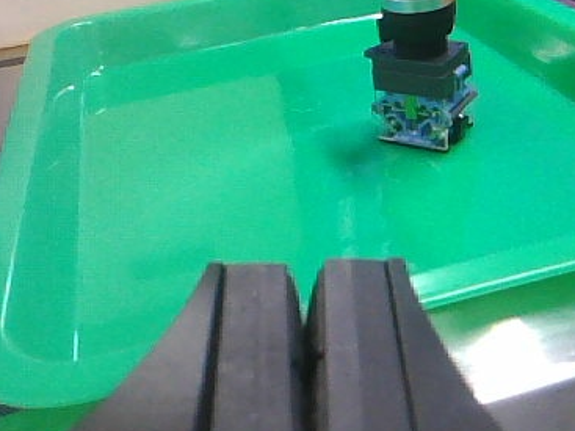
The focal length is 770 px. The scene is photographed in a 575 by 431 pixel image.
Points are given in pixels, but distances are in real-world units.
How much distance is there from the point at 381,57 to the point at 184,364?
232mm

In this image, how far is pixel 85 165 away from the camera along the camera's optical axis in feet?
1.137

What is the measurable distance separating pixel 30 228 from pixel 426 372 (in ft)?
0.638

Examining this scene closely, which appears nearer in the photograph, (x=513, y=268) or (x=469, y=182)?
(x=513, y=268)

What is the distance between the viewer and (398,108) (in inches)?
12.21

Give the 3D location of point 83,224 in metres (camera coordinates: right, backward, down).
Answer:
(-0.079, -0.303, 0.003)

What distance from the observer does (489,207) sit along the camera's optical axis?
0.909 ft

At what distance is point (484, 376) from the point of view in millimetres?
190

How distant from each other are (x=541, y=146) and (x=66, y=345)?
0.191 metres

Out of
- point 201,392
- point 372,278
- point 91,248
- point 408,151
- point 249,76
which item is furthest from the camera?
point 249,76

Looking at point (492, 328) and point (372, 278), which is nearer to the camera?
point (372, 278)

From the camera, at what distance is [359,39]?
44.3 cm

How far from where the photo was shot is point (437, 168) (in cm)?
30.4

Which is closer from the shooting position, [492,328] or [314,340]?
[314,340]

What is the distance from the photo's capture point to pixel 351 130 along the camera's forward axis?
0.342m

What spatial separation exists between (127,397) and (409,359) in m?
0.031

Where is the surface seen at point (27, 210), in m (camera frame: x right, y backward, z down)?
(-0.087, -0.262, -0.002)

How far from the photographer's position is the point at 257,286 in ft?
0.344

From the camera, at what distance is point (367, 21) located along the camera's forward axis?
1.536 feet

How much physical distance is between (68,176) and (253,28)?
18.4cm

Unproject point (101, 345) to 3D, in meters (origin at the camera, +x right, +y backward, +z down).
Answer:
(-0.057, -0.244, 0.039)

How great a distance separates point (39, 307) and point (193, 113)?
168mm

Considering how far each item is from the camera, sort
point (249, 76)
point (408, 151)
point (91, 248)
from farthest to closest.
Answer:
1. point (249, 76)
2. point (408, 151)
3. point (91, 248)
